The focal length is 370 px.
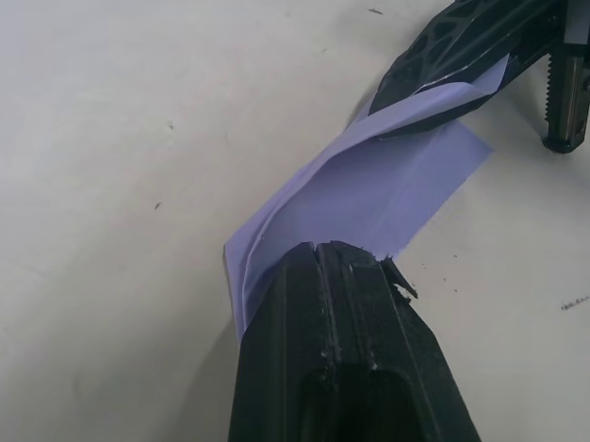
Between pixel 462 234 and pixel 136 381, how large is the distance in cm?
10.3

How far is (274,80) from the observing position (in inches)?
5.61

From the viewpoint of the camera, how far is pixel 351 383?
55 millimetres

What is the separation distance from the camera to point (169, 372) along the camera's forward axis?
0.288ft

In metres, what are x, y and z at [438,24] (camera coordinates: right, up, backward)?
(0.046, 0.063, -0.118)

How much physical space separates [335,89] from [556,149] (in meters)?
0.091

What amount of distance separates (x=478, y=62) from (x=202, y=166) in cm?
8.9

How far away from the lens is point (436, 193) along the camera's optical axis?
4.88 inches

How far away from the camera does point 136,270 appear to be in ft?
0.324

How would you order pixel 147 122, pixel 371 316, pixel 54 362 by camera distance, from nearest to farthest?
pixel 371 316 → pixel 54 362 → pixel 147 122

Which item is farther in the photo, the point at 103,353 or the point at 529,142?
the point at 529,142

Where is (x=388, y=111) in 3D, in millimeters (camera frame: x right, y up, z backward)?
(28, 33, -111)

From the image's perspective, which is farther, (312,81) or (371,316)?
(312,81)

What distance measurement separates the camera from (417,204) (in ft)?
0.393

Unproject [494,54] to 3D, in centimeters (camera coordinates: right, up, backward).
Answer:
(6.0, 5.0, -11.1)

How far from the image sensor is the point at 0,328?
0.291ft

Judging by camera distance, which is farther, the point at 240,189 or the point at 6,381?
the point at 240,189

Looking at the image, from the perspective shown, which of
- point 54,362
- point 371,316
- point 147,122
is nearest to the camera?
point 371,316

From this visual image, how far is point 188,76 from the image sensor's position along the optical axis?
0.136 metres

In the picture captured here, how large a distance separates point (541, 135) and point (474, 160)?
0.041 m

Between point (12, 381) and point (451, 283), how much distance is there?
0.381 ft

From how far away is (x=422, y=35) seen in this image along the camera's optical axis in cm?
12.2
